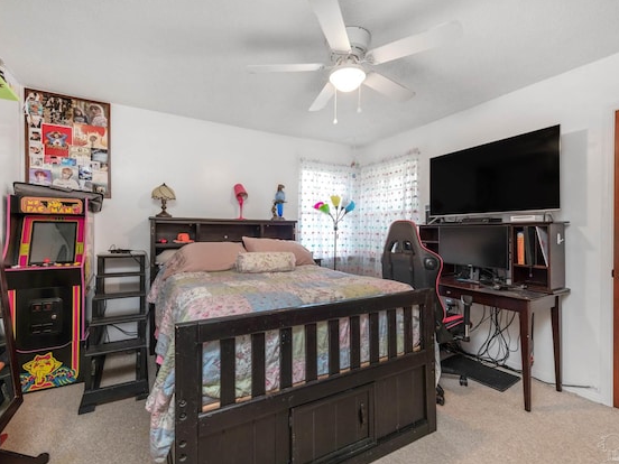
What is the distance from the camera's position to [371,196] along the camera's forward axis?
425 cm

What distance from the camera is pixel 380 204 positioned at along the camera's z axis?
4.08m

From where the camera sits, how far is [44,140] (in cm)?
277

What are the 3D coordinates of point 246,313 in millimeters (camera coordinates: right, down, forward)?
(-302, 386, 1412)

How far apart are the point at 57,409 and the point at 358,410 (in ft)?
6.82

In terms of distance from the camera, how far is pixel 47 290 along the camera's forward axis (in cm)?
233

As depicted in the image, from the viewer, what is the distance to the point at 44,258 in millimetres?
2470

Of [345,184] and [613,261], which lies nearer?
[613,261]

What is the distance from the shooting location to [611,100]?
7.37 ft

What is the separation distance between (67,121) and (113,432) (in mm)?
2771

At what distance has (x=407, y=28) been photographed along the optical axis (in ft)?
6.25

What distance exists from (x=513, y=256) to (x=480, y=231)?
0.34 meters

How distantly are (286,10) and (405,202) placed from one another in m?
2.56

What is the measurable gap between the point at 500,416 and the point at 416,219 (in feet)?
6.90

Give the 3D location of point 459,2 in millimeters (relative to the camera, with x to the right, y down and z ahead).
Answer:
(829, -1273, 1694)

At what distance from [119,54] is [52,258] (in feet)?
5.77

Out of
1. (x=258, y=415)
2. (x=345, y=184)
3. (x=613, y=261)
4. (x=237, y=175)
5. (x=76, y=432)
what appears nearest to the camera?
(x=258, y=415)

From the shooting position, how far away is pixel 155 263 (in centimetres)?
301

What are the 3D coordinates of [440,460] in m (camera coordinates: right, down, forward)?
(0.71, 1.25, 1.66)

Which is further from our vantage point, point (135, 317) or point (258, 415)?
point (135, 317)

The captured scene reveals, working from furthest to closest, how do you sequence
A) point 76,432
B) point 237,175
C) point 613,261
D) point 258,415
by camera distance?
point 237,175
point 613,261
point 76,432
point 258,415

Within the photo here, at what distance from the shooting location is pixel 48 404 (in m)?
2.10

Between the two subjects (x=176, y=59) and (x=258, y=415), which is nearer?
(x=258, y=415)
